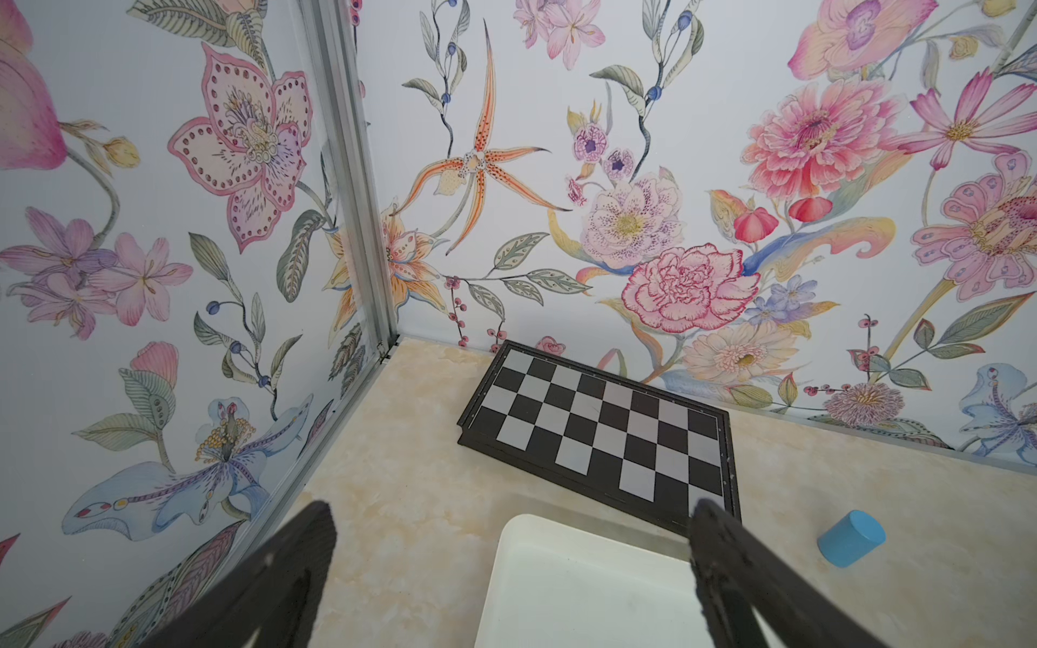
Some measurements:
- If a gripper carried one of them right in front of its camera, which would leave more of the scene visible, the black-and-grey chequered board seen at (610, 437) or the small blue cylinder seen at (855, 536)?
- The small blue cylinder.
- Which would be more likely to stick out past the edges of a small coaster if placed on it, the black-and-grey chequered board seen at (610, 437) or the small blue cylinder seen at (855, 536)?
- The black-and-grey chequered board.
